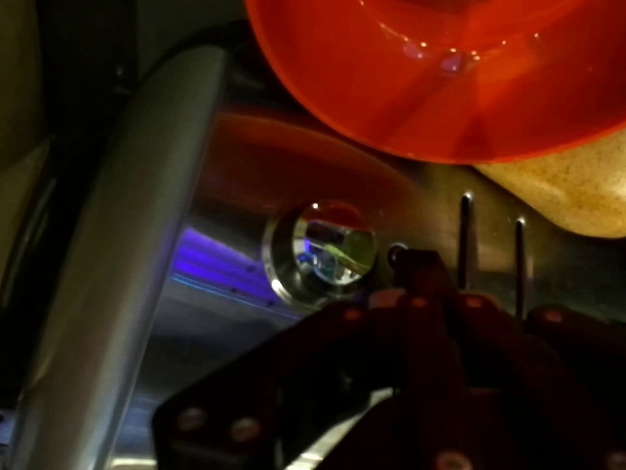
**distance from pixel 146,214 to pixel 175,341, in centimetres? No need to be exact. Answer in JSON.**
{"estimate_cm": 4}

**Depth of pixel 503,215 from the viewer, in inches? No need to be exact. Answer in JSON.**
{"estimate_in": 8}

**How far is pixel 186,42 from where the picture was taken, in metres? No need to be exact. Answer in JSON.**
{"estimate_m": 0.18}

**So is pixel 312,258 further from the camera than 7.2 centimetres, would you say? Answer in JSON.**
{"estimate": true}

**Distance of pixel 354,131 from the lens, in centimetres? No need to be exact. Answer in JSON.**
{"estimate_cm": 17}

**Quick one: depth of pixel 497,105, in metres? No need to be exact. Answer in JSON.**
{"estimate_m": 0.17}

